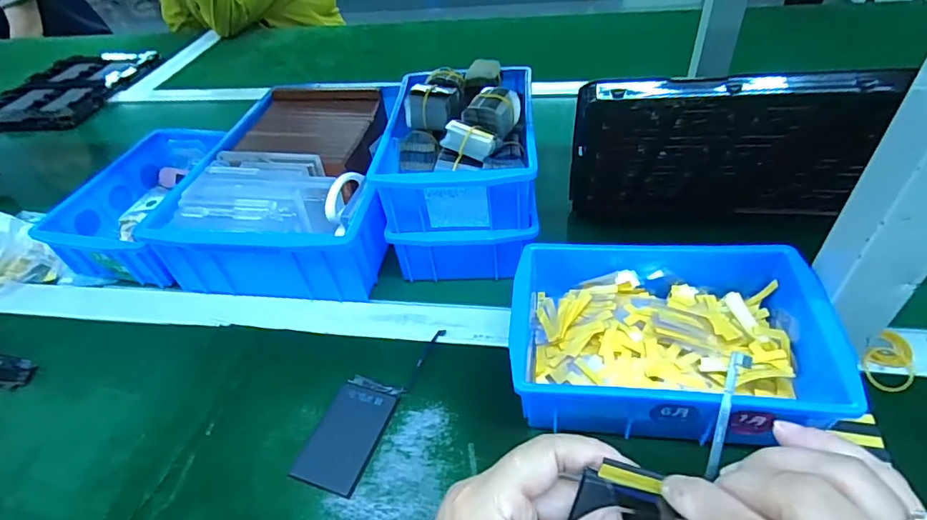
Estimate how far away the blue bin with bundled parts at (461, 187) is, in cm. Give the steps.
Edge pixels: (366, 175), (537, 175)
True size ≈ 15.7 cm
Size in the image = 537 − 366 = 171 px
Focal length ≈ 500 px
Depth = focal length × true size / size in the image = 500 × 15.7 / 171 = 45.9 cm
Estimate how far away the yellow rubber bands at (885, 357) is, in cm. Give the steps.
Edge pixels: (888, 329), (888, 392)
True size ≈ 4.6 cm
Size in the image = 392 − 329 = 63 px
Depth = focal length × true size / size in the image = 500 × 4.6 / 63 = 36.5 cm
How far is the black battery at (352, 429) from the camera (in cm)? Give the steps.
Edge pixels: (372, 380), (317, 487)
True size ≈ 8.7 cm
Size in the image = √((372 − 317)² + (487 − 380)²) = 120 px
Depth = focal length × true size / size in the image = 500 × 8.7 / 120 = 36.2 cm
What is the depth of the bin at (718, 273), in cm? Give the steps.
Edge pixels: (508, 352), (856, 354)
True size ≈ 25.3 cm
Size in the image = √((856 − 508)² + (354 − 352)²) = 348 px
Depth = focal length × true size / size in the image = 500 × 25.3 / 348 = 36.4 cm
